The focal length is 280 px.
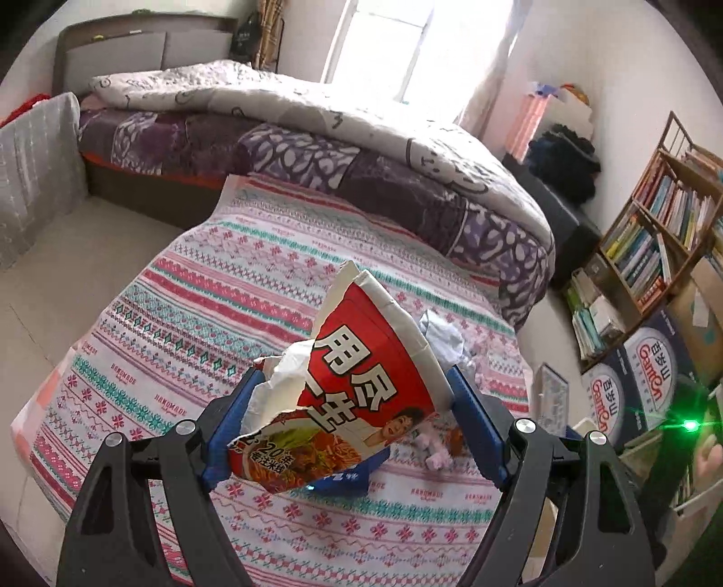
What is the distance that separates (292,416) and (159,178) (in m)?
0.85

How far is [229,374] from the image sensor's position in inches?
10.66

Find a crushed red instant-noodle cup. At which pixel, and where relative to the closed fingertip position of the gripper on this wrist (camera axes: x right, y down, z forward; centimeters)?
[361, 389], offset (0.2, -0.4, -3.9)

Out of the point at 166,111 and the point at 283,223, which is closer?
the point at 283,223

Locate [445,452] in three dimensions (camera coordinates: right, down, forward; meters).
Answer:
(0.101, 0.172, 0.268)

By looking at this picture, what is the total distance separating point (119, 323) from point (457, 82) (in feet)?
8.95

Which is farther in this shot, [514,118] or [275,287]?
[514,118]

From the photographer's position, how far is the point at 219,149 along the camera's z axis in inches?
21.07

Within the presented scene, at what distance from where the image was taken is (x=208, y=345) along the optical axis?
282mm

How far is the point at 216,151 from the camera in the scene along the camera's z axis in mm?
536

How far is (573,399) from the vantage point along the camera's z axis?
74.1 cm

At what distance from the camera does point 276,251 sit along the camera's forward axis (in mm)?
401

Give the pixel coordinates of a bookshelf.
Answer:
(664, 226)

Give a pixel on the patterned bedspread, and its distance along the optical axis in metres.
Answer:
(226, 294), 0.336 metres

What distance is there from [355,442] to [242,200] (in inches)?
20.69

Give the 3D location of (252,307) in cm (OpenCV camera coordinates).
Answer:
(-13.1, 1.0, 33.7)

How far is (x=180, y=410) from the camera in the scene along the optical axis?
0.23m

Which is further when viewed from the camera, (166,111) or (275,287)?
(166,111)

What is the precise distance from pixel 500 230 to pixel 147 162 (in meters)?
0.96

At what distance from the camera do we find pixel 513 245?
0.55 meters
